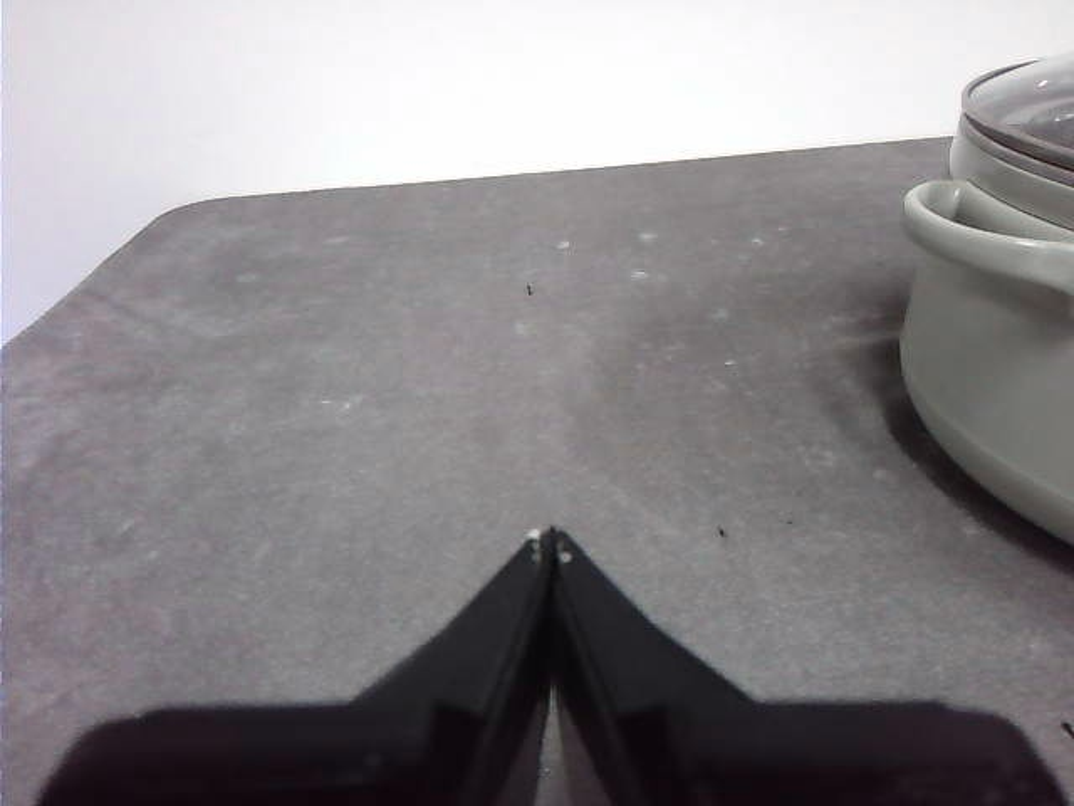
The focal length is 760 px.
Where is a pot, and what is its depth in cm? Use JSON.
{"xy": [990, 371], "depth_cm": 27.0}
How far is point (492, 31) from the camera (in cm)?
68.9
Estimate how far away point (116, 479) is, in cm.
36.9
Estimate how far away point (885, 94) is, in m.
0.747
